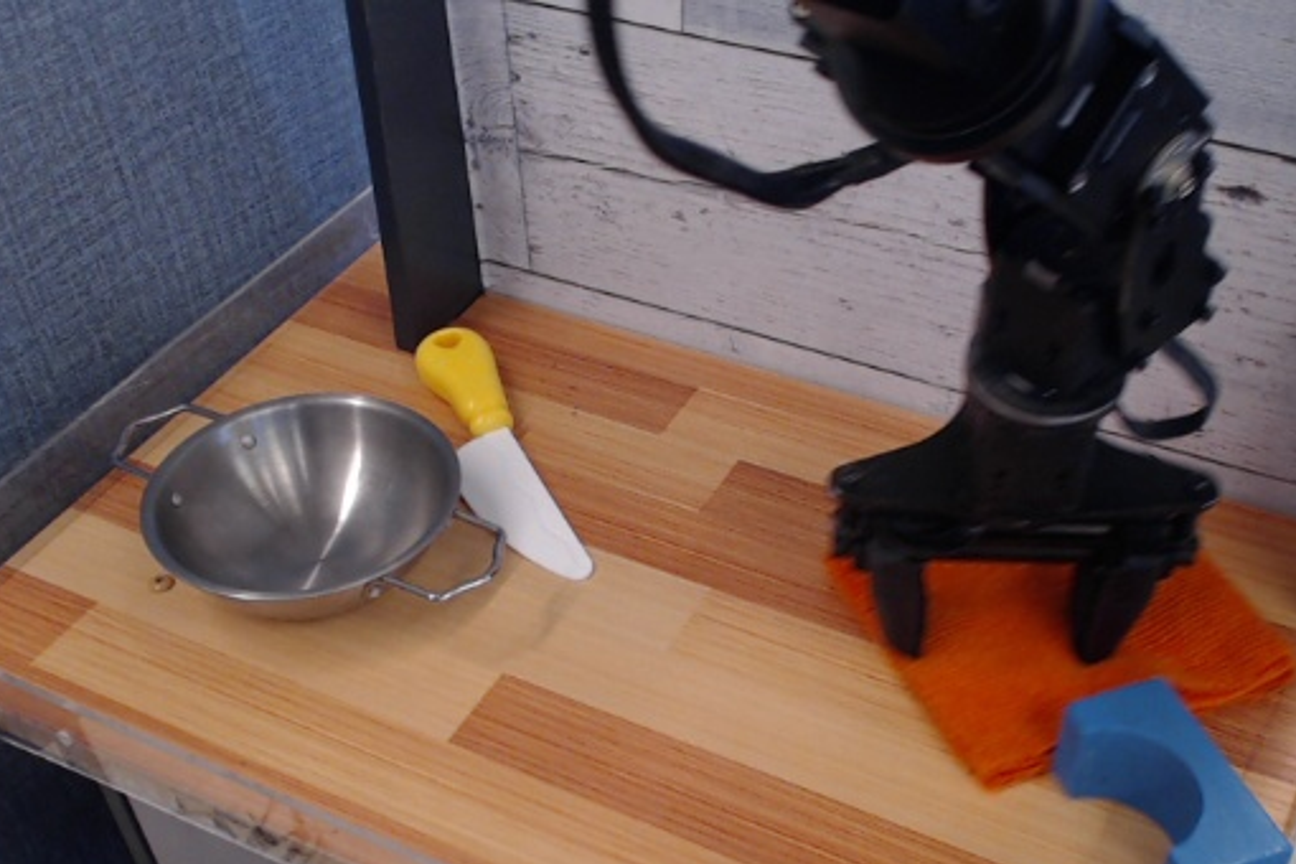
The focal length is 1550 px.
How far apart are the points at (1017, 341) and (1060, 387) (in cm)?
1.5
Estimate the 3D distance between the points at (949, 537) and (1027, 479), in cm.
3.6
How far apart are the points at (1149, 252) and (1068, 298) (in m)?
0.024
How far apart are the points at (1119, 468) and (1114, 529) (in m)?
0.019
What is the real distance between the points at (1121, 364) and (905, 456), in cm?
6.7
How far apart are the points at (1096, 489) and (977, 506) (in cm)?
3.5
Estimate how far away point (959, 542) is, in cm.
43.4
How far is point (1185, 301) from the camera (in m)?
0.367
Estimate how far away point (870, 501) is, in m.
0.420
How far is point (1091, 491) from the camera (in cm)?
41.9
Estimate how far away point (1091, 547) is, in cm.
43.2
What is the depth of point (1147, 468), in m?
0.425
